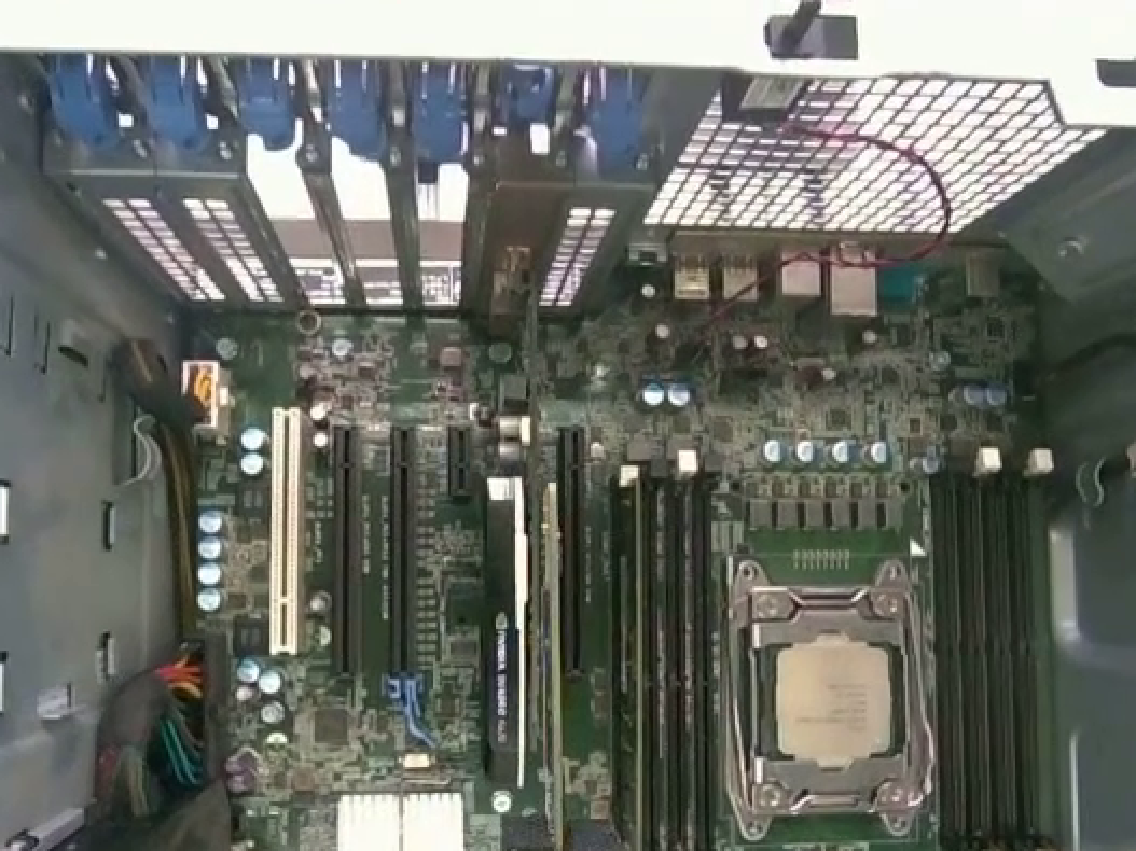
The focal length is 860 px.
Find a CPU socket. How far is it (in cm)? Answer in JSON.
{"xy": [828, 720], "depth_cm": 31.1}
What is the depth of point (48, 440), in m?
0.212
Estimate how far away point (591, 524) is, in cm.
31.7
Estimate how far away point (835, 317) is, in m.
0.301
